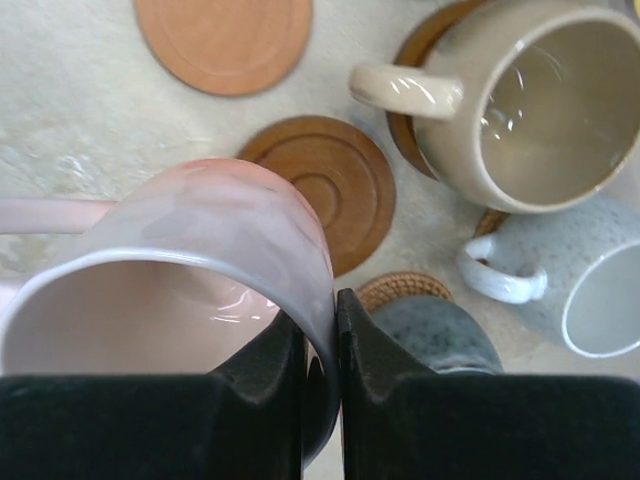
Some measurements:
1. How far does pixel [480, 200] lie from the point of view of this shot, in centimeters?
21.2 centimeters
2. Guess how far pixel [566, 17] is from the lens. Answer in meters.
0.167 meters
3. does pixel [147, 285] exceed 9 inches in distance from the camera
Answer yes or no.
no
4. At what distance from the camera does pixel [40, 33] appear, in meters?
0.224 meters
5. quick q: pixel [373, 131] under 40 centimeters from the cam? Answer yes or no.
yes
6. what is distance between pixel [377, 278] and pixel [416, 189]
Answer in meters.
0.069 meters
